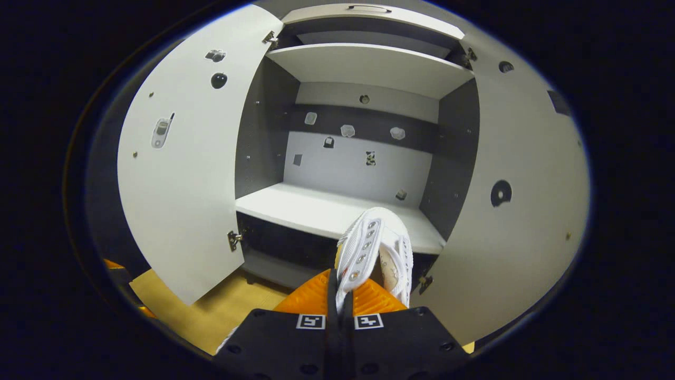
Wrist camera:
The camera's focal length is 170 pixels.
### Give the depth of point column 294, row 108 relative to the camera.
around 50.9 cm

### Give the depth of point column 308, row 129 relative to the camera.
around 52.3 cm

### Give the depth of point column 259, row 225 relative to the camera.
around 46.7 cm

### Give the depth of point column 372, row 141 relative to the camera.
around 49.3 cm

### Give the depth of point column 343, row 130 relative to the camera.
around 50.2 cm

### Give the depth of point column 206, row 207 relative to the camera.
around 24.7 cm

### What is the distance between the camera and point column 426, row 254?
around 32.3 cm

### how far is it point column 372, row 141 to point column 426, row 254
around 39.2 cm

